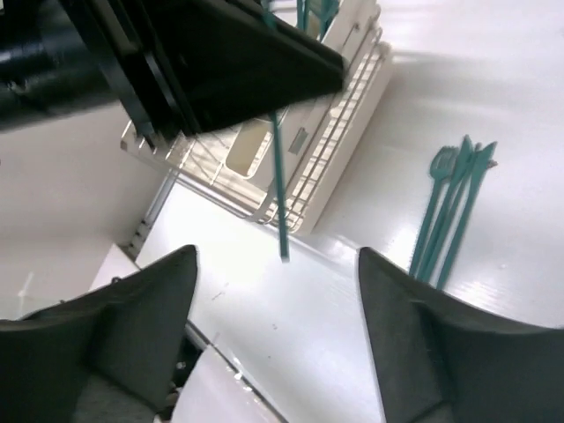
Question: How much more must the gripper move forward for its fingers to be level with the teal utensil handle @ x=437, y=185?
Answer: Still 20cm.

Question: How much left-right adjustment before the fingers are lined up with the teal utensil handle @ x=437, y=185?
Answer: 18cm right, more or less.

